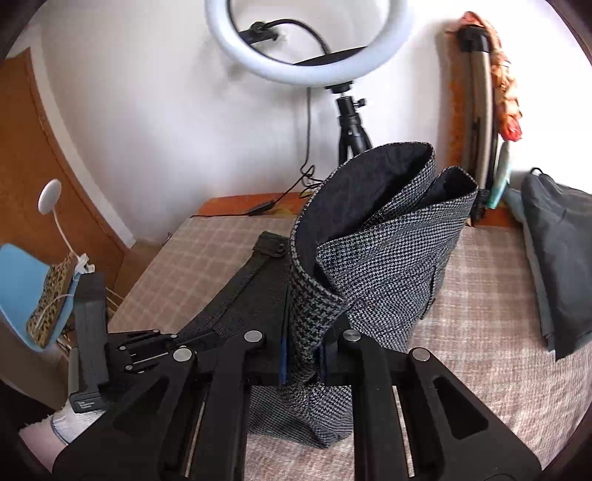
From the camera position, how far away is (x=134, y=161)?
27.37 inches

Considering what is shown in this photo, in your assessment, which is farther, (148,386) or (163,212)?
(163,212)

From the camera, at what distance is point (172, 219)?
874 mm

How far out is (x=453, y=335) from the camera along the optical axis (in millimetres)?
188

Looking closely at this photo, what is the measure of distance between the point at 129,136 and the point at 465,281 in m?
0.99

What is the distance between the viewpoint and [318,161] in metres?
0.42

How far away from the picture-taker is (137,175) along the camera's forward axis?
0.76 meters

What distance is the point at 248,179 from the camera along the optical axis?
53.7cm

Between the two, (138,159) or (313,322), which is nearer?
(313,322)

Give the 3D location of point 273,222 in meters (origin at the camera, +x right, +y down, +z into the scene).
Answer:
(-0.044, -0.026, 0.439)

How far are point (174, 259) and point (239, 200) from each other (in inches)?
8.86

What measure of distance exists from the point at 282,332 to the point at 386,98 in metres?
0.36

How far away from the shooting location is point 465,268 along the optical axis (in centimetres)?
23.8

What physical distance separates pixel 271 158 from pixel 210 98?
0.645 feet

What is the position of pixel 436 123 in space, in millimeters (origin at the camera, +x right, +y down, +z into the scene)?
(222, -179, 278)

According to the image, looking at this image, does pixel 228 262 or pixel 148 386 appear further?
pixel 228 262

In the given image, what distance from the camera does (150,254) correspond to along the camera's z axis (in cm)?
118.5
